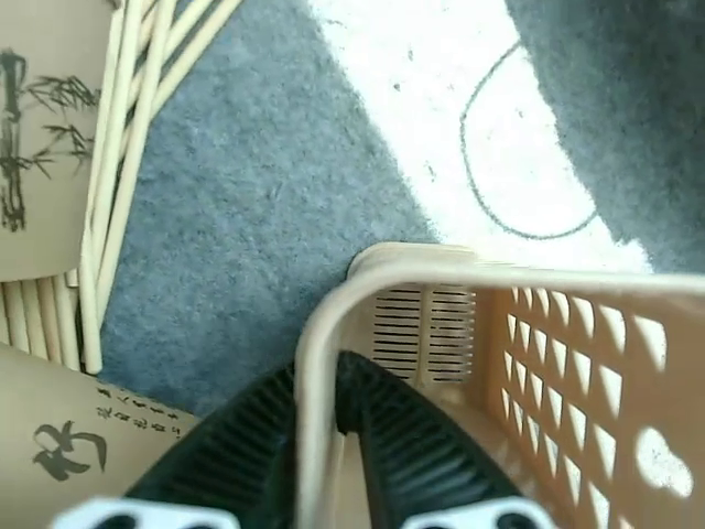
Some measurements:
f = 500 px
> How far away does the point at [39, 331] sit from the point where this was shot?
7.7 inches.
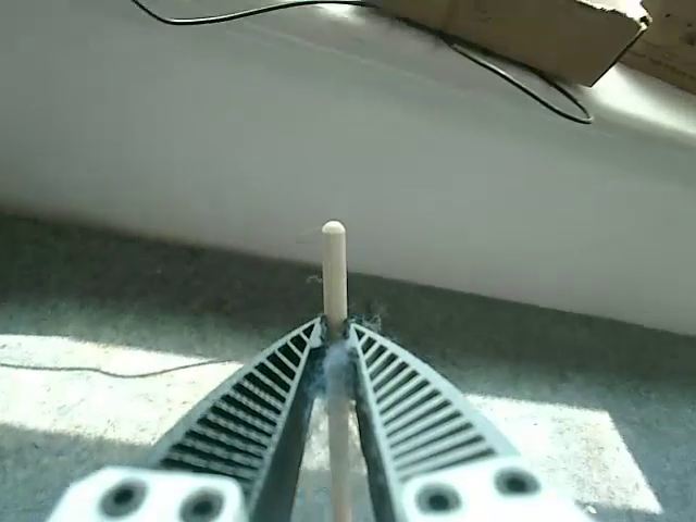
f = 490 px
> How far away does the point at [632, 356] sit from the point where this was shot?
24.6 inches.
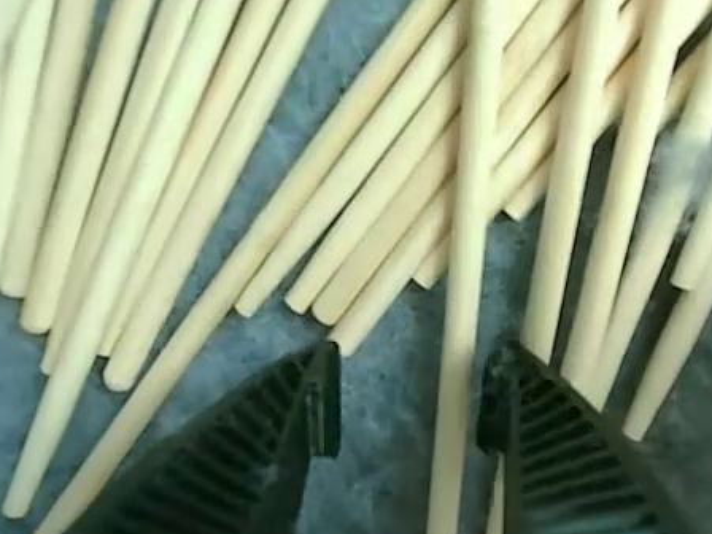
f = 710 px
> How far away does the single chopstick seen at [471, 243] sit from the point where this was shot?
5.1 inches.
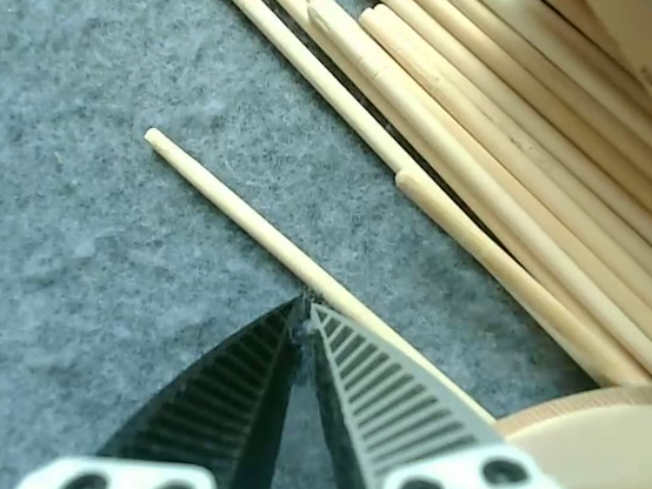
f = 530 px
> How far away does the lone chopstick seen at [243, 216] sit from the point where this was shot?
5.4 inches.
